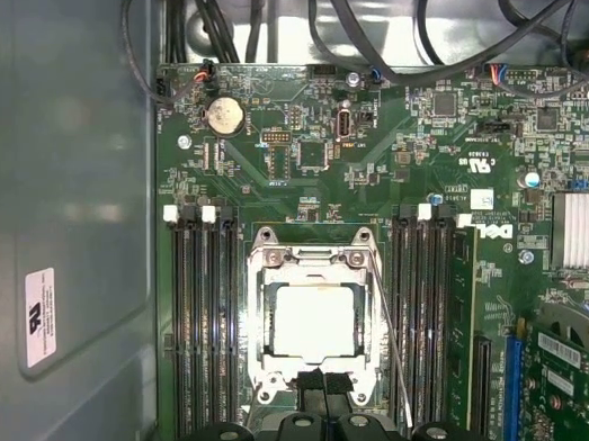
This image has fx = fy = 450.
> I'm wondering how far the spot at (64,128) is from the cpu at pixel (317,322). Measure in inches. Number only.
6.3
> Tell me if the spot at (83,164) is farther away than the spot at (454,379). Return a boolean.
False
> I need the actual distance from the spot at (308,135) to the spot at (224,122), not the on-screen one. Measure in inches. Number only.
1.9
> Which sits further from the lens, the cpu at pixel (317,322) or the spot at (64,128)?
cpu at pixel (317,322)
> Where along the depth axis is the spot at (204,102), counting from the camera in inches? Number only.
10.0
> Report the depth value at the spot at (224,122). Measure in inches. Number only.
9.8
